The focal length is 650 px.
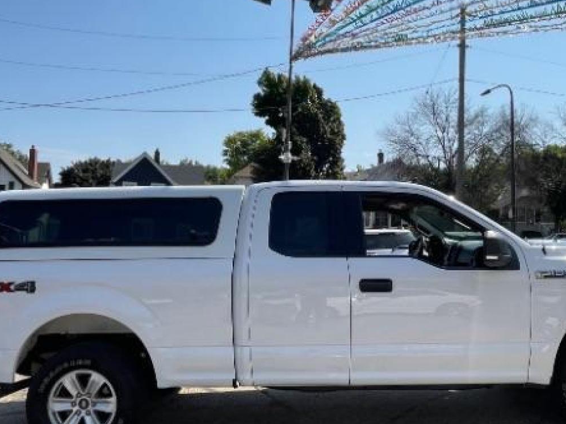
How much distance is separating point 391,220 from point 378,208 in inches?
21.0

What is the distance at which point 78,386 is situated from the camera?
16.0 ft

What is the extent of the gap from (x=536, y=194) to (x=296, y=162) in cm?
1944

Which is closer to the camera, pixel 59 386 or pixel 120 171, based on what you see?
pixel 59 386

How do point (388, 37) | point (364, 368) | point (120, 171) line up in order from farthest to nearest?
point (120, 171) > point (388, 37) > point (364, 368)

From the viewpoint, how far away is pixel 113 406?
4838mm

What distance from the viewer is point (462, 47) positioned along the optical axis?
2248cm

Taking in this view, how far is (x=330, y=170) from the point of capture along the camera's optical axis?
4527 centimetres

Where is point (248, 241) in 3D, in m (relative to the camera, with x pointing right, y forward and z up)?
(-0.25, 4.89, -0.22)

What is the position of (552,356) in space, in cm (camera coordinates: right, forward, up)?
(201, 476, -108)

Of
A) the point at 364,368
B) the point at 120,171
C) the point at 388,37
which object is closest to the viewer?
the point at 364,368

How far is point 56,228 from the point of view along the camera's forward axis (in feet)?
16.6

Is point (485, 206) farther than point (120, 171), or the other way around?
point (120, 171)

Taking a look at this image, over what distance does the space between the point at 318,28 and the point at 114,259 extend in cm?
502

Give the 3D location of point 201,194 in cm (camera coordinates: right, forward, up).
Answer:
(-63, 510, 14)

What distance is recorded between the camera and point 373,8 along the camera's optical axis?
7703mm

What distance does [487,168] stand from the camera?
41355 mm

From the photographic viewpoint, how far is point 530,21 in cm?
787

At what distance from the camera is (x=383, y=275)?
15.6 ft

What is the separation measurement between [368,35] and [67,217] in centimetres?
484

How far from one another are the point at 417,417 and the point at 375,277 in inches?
65.6

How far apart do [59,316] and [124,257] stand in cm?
62
